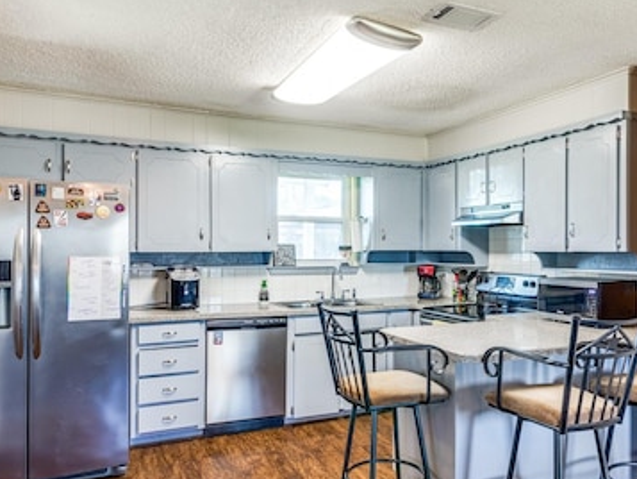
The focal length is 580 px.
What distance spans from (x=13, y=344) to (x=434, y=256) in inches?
134

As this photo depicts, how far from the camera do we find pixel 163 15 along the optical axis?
8.86 feet

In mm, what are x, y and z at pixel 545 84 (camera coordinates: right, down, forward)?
(1459, -991, 3617)

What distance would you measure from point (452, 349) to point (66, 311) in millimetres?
2171

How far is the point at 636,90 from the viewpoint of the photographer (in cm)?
320

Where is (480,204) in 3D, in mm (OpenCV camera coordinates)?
(1254, -267, 4362)

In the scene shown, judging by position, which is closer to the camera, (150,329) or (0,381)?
(0,381)

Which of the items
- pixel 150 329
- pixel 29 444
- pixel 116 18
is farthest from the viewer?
pixel 150 329

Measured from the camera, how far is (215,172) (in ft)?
14.6

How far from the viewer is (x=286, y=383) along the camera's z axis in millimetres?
4268

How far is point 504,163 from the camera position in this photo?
4.11 m

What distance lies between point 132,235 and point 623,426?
131 inches

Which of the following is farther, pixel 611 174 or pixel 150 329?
pixel 150 329

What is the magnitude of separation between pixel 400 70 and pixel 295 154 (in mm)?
1490

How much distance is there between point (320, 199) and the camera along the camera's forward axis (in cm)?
505

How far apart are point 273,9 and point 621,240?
221 cm

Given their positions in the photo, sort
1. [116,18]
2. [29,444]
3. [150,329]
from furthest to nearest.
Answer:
[150,329], [29,444], [116,18]

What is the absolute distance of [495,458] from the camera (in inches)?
104

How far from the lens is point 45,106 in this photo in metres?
4.12

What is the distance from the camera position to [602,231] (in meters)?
3.24

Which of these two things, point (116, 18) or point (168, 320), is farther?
point (168, 320)

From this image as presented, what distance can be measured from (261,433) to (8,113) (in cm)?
276

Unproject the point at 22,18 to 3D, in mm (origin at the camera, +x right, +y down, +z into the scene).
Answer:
(-1355, -1016, 2803)
